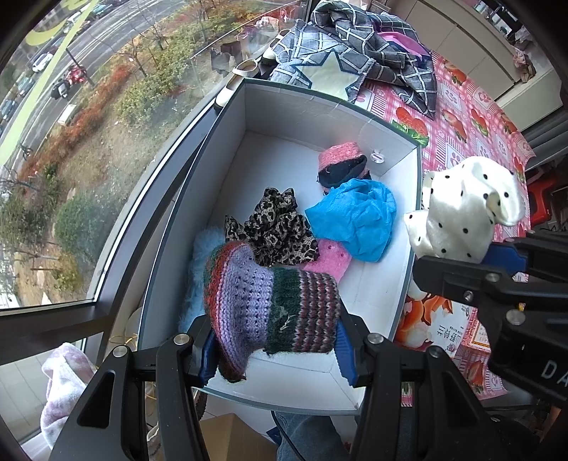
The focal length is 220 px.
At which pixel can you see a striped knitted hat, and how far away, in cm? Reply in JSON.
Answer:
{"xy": [269, 312], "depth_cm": 9.0}

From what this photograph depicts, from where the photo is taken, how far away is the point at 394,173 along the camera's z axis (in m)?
0.24

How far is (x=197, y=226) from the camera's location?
0.21 meters

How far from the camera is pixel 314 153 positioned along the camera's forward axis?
0.27 meters

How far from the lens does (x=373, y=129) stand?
0.20 meters

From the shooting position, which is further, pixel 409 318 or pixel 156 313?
pixel 409 318

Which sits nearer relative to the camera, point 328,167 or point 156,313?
point 156,313

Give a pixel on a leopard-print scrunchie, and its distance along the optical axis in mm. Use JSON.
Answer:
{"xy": [277, 227], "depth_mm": 213}

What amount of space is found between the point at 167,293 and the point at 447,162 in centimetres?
47.2

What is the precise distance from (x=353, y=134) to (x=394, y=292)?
0.575 feet

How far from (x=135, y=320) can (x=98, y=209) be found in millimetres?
499

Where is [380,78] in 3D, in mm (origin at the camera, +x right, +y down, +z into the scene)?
(188, -302, 286)

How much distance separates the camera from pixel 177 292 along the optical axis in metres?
0.19

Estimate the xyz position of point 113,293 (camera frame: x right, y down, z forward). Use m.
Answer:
(-0.543, 0.168, 0.550)

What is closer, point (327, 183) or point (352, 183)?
point (352, 183)

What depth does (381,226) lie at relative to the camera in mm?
191

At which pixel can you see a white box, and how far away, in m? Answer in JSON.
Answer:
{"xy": [305, 106], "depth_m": 0.199}

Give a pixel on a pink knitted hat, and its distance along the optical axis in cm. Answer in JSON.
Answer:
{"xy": [342, 163], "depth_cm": 21.9}

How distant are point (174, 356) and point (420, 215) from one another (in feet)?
0.41

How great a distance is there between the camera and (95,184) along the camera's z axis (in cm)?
70.8

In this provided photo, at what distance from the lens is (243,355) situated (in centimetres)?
8.4

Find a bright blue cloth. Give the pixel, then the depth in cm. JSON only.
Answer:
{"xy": [359, 216], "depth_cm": 19.1}
